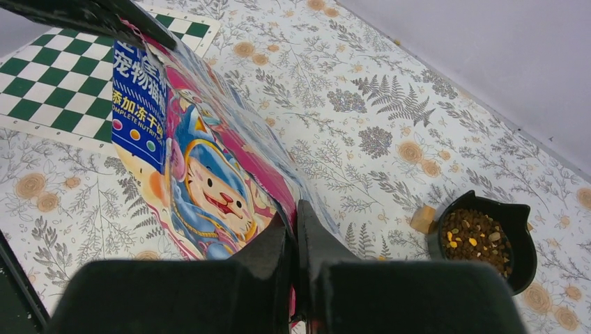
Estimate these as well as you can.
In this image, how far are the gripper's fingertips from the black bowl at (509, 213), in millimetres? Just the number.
378
